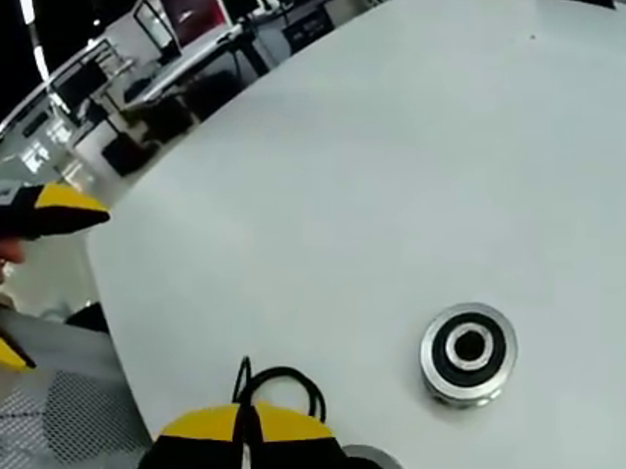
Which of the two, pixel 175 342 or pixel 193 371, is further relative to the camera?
pixel 175 342

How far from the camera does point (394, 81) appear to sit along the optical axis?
0.35 meters

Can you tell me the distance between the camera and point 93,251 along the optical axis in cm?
37.5

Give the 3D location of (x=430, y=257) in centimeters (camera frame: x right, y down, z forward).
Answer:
(6.6, 1.2, 17.2)

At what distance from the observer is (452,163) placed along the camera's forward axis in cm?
21.5

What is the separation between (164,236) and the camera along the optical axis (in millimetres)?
306

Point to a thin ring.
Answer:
[245, 381]

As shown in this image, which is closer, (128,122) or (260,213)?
(260,213)

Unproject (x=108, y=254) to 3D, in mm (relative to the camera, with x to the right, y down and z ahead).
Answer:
(-251, 24, 340)

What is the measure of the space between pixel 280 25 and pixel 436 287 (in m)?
2.09

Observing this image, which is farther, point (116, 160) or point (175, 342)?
point (116, 160)

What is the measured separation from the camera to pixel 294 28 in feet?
5.85

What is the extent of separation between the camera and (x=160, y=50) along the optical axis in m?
4.08

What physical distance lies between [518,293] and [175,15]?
0.93 metres

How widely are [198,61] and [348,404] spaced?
0.64 metres

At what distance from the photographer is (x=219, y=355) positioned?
0.582 ft

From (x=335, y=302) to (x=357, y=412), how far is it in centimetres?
6.3

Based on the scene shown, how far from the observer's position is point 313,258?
205mm
